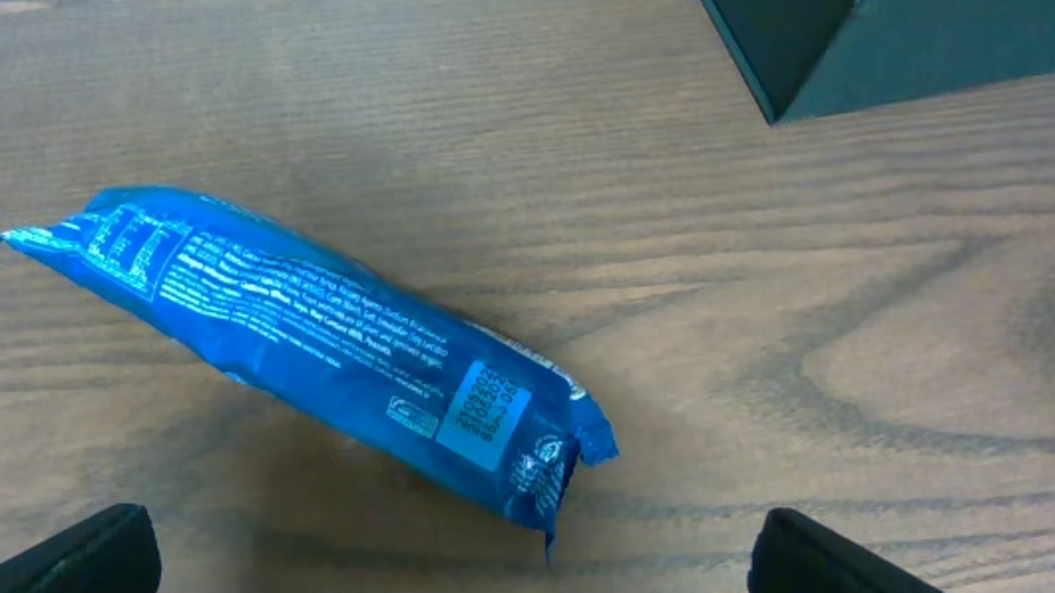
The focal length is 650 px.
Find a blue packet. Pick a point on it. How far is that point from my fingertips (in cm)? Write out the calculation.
Where the fingertips would meet: at (442, 543), depth ≈ 9.5 cm
Blue packet: at (432, 389), depth ≈ 16.5 cm
Forward = object depth − fingertip depth = 16.5 − 9.5 = 7.0 cm
Right of the fingertips ≈ -0.3 cm
Down from the fingertips ≈ -1.5 cm
Straight-line distance = √(forward² + right² + down²) = √(7.0² + (-0.3)² + (-1.5)²) = 7.2 cm
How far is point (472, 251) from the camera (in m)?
0.227
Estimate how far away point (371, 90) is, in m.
0.257
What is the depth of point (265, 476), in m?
0.195
